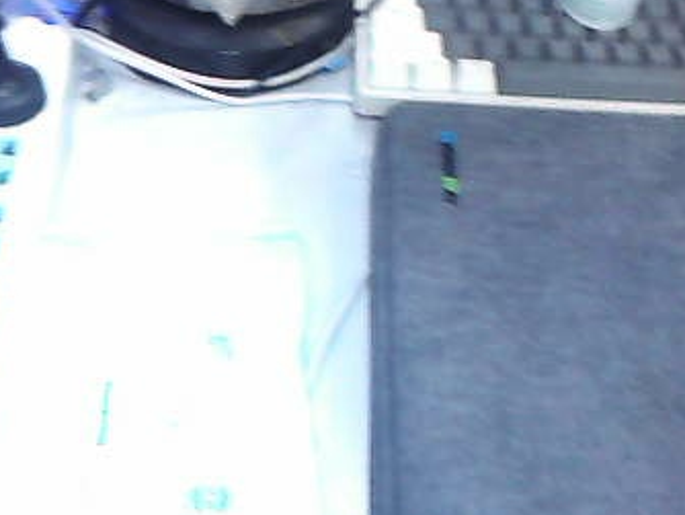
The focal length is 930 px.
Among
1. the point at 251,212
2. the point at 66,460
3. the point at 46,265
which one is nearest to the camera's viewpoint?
the point at 66,460

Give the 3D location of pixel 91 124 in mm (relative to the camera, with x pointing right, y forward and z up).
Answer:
(-133, 509, 71)

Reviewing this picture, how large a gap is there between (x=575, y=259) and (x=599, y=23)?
0.164 meters

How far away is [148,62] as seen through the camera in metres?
0.518

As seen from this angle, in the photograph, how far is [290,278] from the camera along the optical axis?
0.395m

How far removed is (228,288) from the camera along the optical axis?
0.383 m

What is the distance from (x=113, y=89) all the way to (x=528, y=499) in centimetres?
32.2

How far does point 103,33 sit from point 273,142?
0.381 ft

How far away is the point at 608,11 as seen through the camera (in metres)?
0.516

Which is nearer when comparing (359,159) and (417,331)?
(417,331)

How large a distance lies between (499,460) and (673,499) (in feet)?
0.230

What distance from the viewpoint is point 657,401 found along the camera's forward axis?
0.387 m

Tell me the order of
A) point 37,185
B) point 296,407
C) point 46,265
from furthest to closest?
point 37,185
point 46,265
point 296,407

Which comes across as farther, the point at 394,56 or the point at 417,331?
the point at 394,56

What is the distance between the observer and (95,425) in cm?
33.4

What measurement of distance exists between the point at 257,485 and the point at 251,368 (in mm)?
49

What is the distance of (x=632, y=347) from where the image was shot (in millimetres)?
403

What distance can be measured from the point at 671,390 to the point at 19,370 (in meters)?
0.261

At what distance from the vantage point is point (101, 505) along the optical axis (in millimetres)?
315

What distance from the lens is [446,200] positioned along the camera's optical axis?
1.482ft

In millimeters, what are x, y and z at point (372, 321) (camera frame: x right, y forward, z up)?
(13, 416, -28)

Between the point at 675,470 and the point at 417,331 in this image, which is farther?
the point at 417,331

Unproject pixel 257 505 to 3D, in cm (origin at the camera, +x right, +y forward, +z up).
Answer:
(-2.9, 32.1, -8.4)
